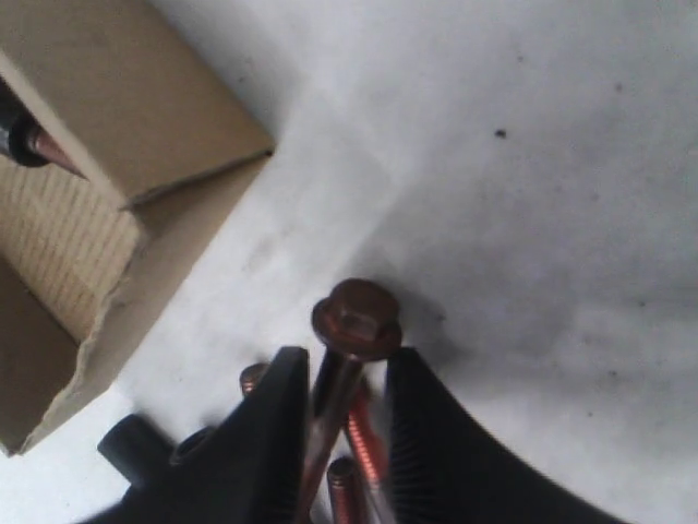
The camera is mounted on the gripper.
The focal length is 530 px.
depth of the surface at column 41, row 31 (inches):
3.8
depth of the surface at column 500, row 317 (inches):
4.2
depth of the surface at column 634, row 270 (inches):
3.5
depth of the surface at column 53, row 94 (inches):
3.5
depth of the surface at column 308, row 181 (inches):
4.7
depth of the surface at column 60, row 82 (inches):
3.6
